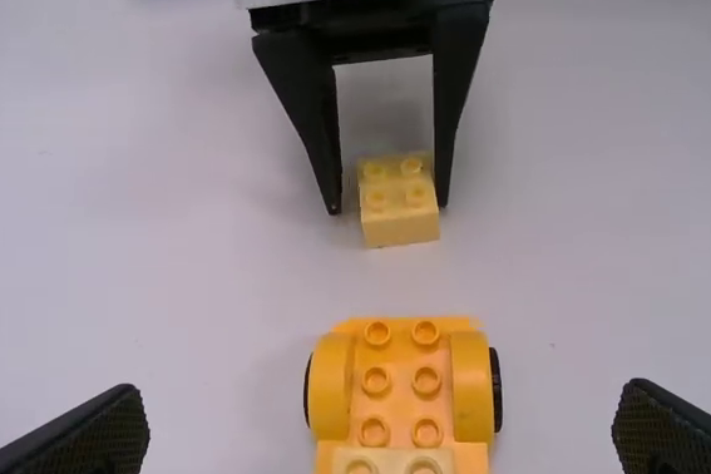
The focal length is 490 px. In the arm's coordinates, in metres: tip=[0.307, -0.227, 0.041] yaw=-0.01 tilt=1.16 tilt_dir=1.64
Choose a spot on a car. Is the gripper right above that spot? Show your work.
Car: at (403, 405)
Where the gripper would land: (410, 464)
Error right in the picture ≈ -0.004 m
Error up in the picture ≈ 0.022 m
Picture right, in the arm's axes = (cos(yaw), sin(yaw)) = (cos(-0.01), sin(-0.01)) = (1.000, -0.010)
Picture up, in the arm's axes = (-sin(yaw), cos(yaw)) = (0.010, 1.000)
Move = error right * picture right + error up * picture up = -0.004 * (1.000, -0.010) + 0.022 * (0.010, 1.000) = (-0.004, 0.022) m
Goal = tip + move = (0.307, -0.227) + (-0.004, 0.022) = (0.303, -0.205) m
Length of the move = sqrt((-0.004)^2 + 0.022^2) = 0.022 m
Lined up (within 0.02 m)? 0.022 >= 0.02, so no
